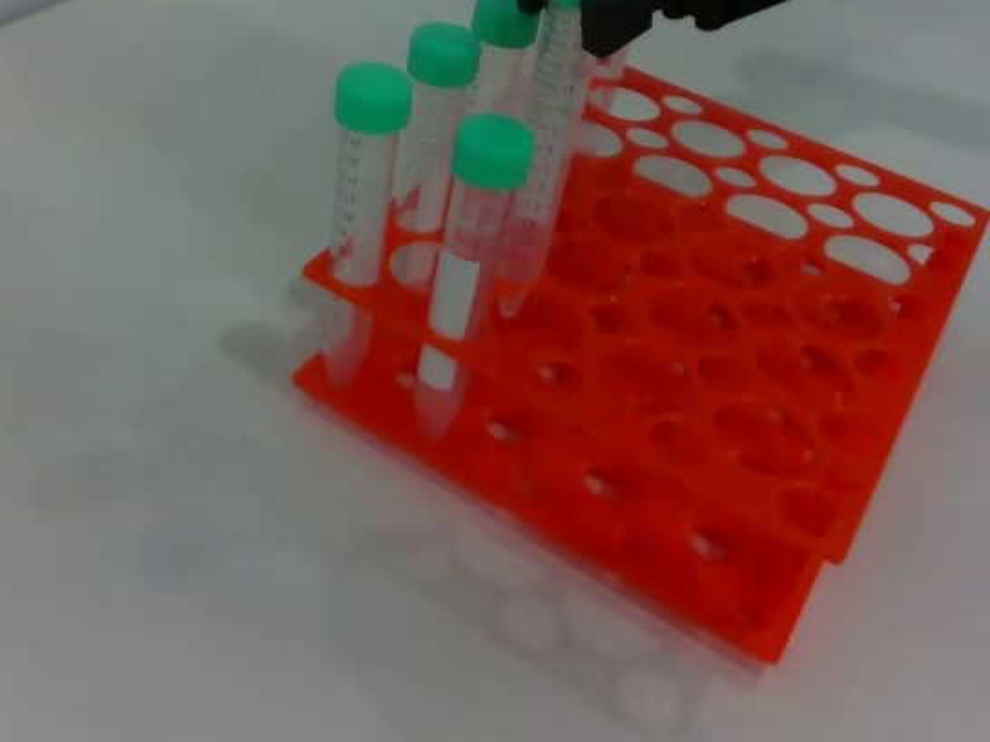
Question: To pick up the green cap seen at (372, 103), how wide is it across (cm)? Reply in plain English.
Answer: My estimate is 2.0 cm.

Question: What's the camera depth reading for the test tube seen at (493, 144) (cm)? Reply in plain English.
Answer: About 27.8 cm.

